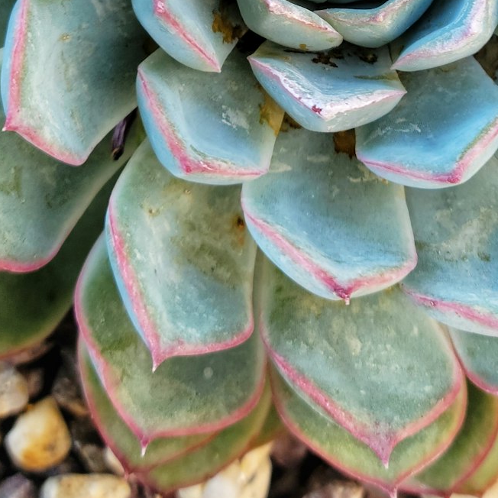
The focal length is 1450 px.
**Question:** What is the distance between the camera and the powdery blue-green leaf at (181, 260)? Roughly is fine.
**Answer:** 9 inches

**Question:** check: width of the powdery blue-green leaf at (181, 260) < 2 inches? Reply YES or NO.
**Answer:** YES

